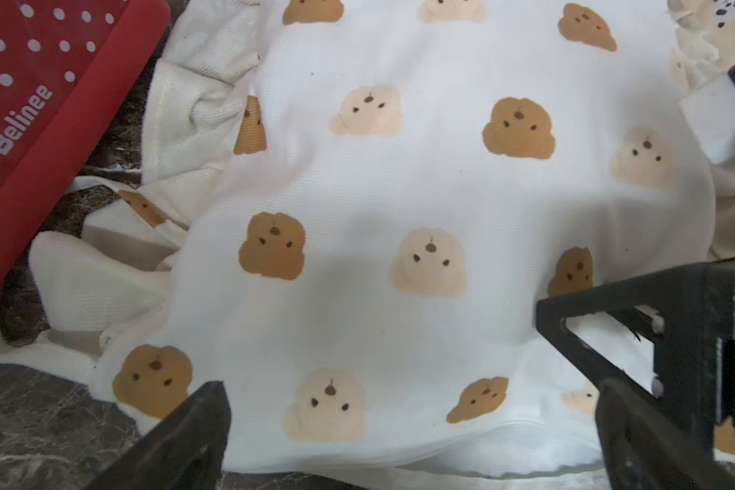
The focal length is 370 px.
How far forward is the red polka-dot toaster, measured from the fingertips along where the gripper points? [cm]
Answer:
15.9 centimeters
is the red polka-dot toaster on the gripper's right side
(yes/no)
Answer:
No
